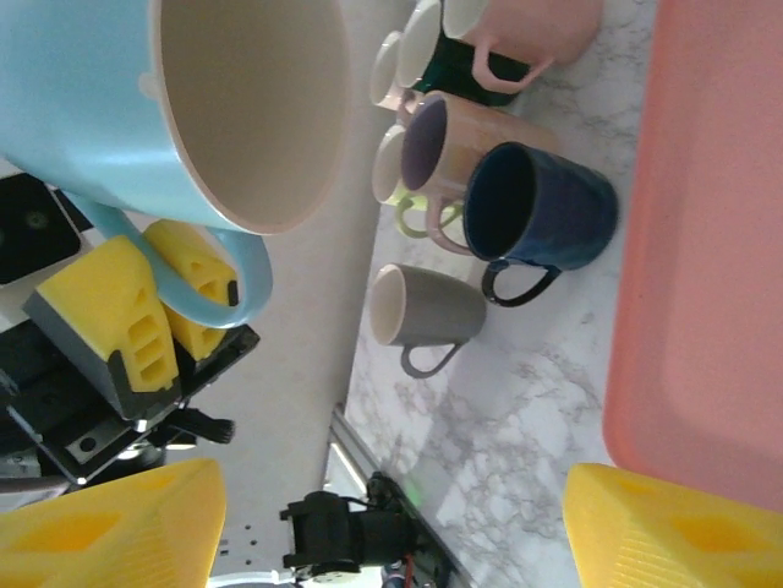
- An instruction says 'move ___ from the pink mug @ (540,33) to reach the yellow-green mug @ (389,190)' in the camera's view. Which word would make it wrong, left or right?
= right
- If a robot mixed up left and right and fetched what it thought was the right one of the yellow-green mug @ (389,190) and the navy mug @ (540,208) in this image, which would it bring, the yellow-green mug @ (389,190) or the navy mug @ (540,208)?
= the yellow-green mug
- When painting this scene from back to front, would the navy mug @ (540,208) be painted before the yellow-green mug @ (389,190)?
= no
- For a grab at the centre of this view, which way would the grab be too far relative to the pink mug @ (540,33), right or left?
= left
